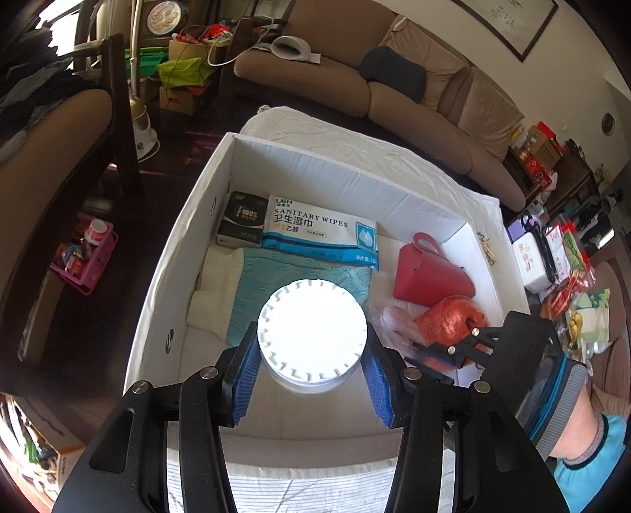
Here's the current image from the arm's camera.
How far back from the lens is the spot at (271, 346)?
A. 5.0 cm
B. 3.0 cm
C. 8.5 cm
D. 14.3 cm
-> C.
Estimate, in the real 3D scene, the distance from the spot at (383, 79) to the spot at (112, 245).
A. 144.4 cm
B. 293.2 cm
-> A.
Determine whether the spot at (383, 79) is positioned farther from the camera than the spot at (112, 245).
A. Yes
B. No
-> A.
